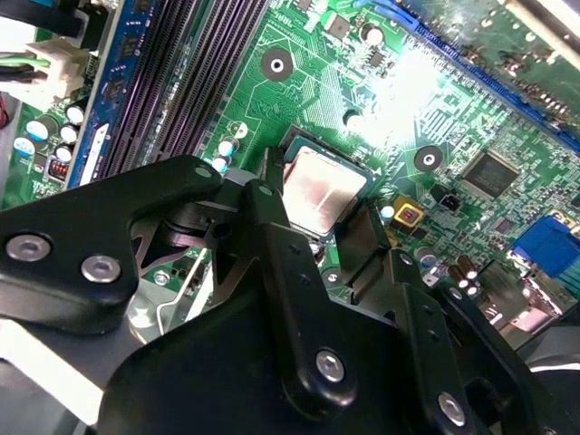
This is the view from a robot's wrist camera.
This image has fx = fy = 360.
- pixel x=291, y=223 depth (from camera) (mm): 158
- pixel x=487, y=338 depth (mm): 102
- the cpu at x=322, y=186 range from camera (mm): 147
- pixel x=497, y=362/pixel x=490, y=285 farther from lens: pixel x=490, y=285
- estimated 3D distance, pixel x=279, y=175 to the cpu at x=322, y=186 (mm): 22
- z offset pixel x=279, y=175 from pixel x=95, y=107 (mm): 22
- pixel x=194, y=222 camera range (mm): 104
